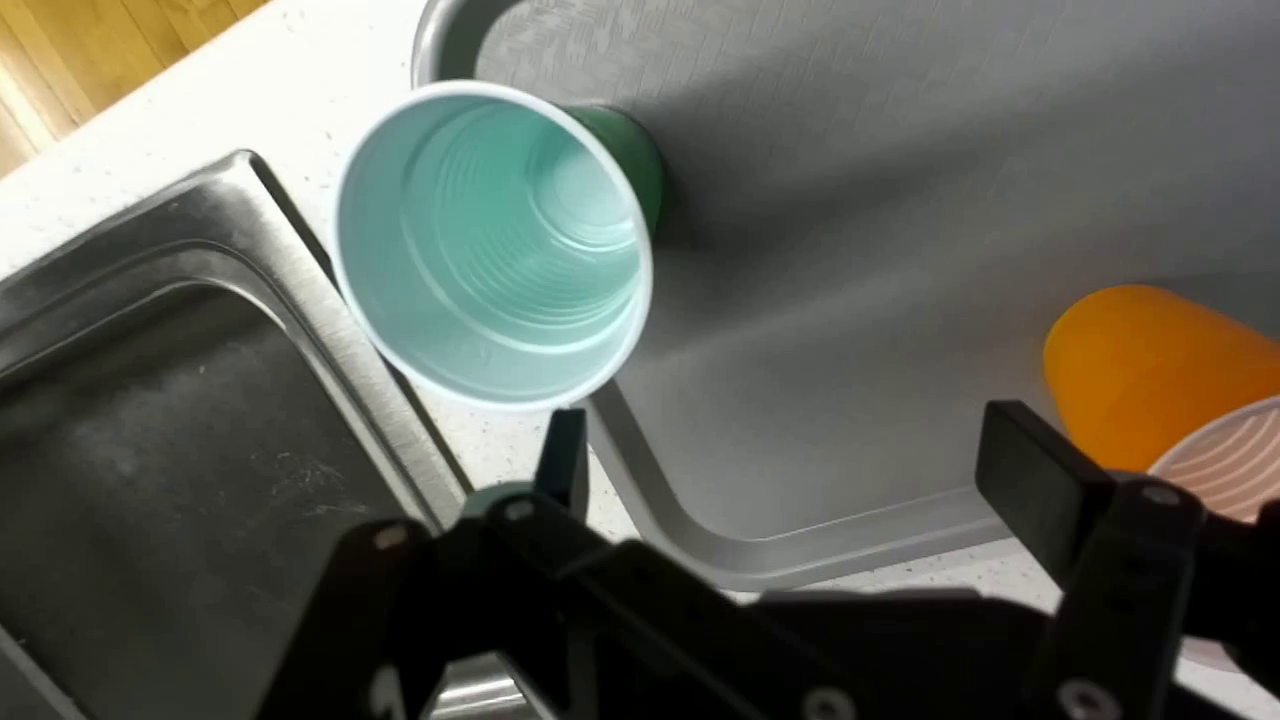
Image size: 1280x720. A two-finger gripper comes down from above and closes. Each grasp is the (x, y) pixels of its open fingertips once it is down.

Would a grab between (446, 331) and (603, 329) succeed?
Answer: No

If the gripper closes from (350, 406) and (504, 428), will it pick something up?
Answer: No

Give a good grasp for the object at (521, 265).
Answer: [[587, 237], [734, 261]]

